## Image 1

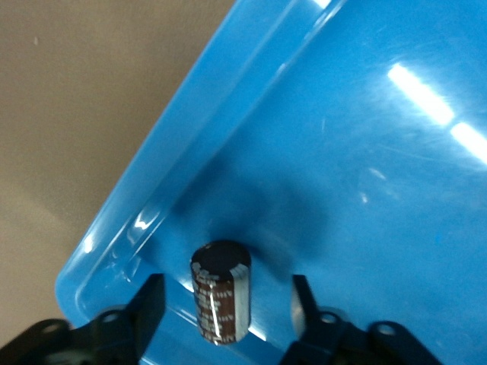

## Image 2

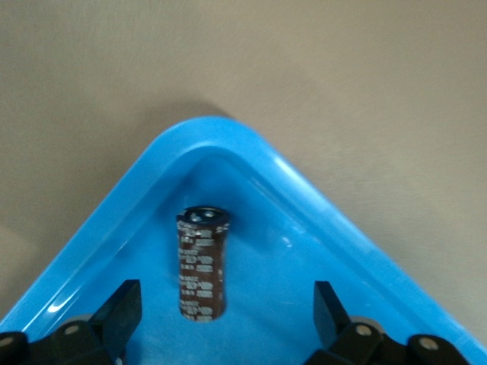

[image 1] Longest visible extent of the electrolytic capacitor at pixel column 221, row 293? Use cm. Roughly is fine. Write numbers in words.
five centimetres

